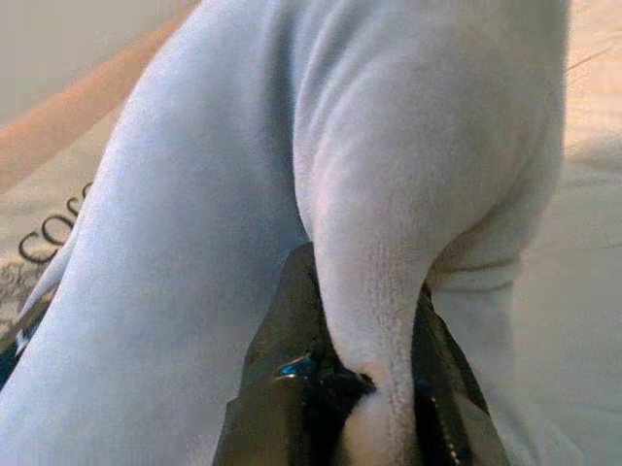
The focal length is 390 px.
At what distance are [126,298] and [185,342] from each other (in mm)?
19

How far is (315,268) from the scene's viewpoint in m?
0.069

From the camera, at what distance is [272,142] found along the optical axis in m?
0.103

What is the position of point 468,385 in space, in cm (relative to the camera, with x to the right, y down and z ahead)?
(2.5, 2.4, 6.2)

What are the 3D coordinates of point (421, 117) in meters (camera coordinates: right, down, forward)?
(0.019, -0.020, 0.069)

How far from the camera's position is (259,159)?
10.3cm

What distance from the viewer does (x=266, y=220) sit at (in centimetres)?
9.9

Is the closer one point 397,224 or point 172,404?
point 397,224

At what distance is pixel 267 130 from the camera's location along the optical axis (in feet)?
0.341

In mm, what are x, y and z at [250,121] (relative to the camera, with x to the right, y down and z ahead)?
(-16, -29, 106)

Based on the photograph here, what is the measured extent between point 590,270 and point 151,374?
1.029ft

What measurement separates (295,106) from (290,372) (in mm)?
65

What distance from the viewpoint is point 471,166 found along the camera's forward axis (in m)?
0.070

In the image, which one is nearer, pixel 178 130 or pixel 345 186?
pixel 345 186

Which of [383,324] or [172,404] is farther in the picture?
[172,404]

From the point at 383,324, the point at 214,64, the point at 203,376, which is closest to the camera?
the point at 383,324

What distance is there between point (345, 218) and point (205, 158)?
57 millimetres

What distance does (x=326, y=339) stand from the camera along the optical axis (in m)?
0.061

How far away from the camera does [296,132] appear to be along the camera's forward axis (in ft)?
0.311

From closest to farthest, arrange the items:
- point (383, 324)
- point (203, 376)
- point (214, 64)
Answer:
1. point (383, 324)
2. point (203, 376)
3. point (214, 64)

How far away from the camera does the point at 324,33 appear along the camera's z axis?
9.0 cm

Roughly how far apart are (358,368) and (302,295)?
0.015 m
